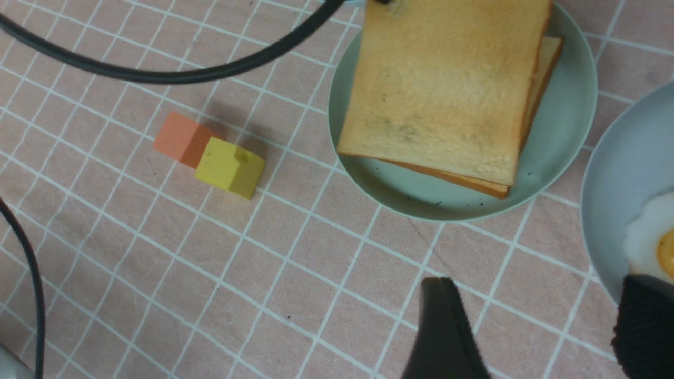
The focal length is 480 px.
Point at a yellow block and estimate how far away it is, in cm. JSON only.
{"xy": [230, 167], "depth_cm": 36.7}
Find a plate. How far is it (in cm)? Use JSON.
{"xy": [630, 166], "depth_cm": 30.2}
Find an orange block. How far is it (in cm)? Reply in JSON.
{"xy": [181, 141], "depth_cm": 38.8}
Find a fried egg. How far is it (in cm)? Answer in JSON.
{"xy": [649, 233], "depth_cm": 28.5}
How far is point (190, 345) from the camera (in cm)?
37.9
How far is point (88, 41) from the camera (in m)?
0.515
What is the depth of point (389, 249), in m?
0.345
